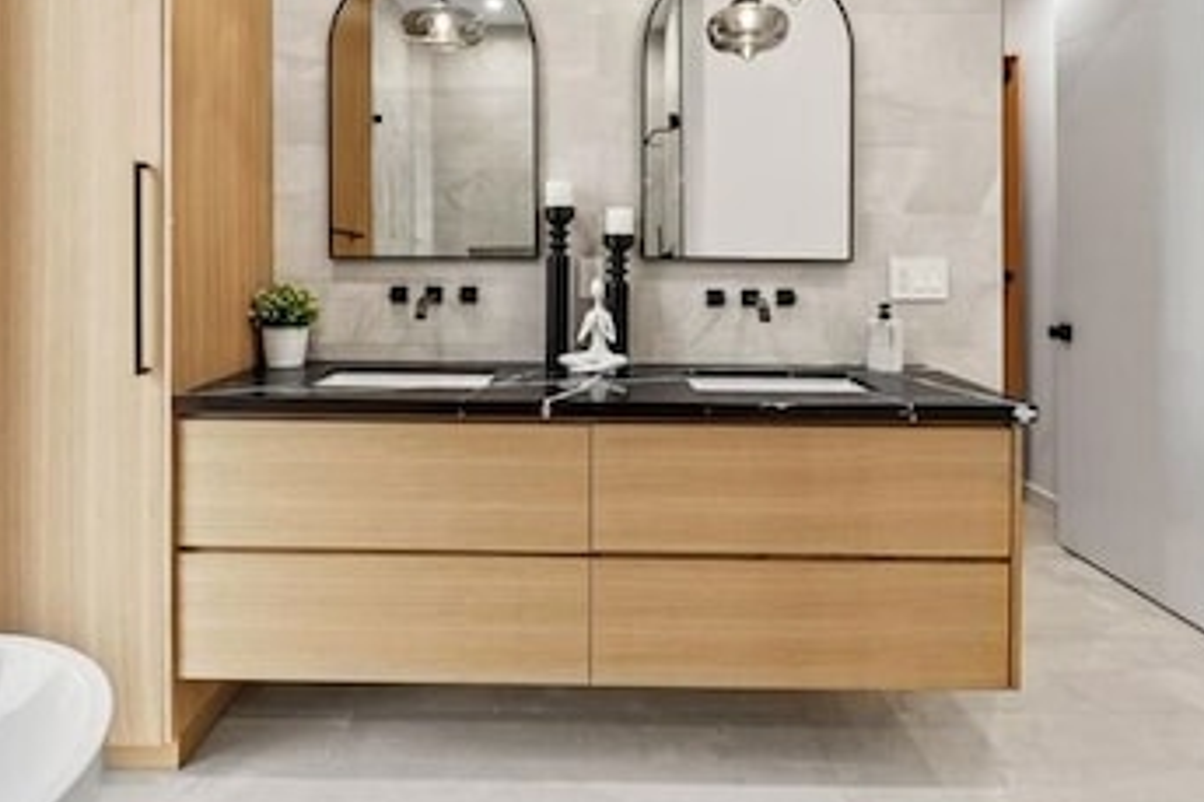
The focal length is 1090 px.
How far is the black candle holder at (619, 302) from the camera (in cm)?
294.5
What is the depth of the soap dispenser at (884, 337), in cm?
295.9
